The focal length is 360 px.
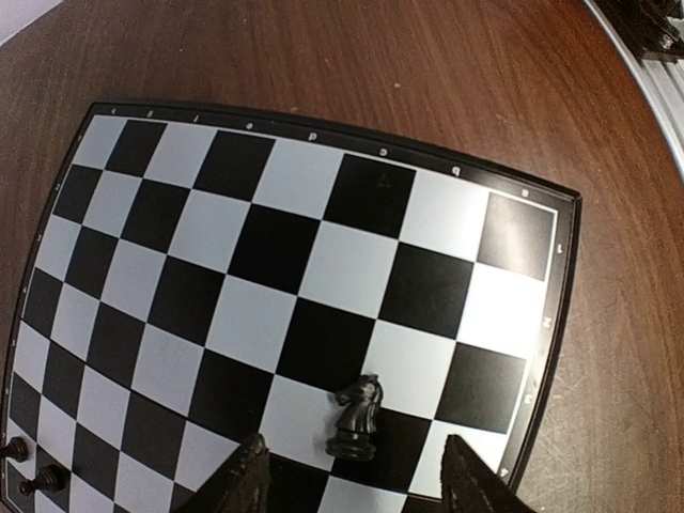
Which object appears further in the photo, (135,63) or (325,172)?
(135,63)

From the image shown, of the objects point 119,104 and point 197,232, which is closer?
point 197,232

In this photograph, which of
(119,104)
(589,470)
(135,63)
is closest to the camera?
(589,470)

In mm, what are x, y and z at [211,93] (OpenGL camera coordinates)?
(-81, 99, -179)

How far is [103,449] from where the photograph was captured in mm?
129

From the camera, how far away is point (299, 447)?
0.13m

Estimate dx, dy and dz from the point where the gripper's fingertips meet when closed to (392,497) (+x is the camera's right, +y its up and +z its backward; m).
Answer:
(0.015, -0.038, -0.028)

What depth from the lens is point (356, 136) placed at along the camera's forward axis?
0.489 ft

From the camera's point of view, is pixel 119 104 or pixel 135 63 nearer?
pixel 119 104

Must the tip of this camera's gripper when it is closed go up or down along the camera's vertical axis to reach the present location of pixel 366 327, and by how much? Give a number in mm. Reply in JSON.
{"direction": "up", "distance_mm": 30}

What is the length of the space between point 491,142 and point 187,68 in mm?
184

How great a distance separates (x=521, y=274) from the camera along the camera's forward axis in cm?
13.4

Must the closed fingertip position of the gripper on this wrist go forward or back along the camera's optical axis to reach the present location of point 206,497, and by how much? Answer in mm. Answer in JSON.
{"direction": "back", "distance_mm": 33}

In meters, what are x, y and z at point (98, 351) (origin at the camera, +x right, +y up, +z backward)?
(-0.120, -0.040, -0.139)

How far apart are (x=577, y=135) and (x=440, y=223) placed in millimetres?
106

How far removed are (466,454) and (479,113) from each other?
15.8 centimetres

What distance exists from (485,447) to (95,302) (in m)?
0.18

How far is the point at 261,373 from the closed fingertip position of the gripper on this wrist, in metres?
0.06

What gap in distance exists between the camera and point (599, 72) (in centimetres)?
16.9

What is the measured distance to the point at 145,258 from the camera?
0.476ft

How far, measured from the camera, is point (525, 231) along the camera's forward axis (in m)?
0.14

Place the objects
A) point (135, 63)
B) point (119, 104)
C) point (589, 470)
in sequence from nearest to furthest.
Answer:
1. point (589, 470)
2. point (119, 104)
3. point (135, 63)

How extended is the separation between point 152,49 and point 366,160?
186 millimetres

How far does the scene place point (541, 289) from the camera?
0.434ft

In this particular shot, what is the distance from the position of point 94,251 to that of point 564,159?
0.800 feet

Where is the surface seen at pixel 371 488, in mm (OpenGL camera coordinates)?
(8, -87, -122)

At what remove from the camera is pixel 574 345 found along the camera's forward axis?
14.2cm
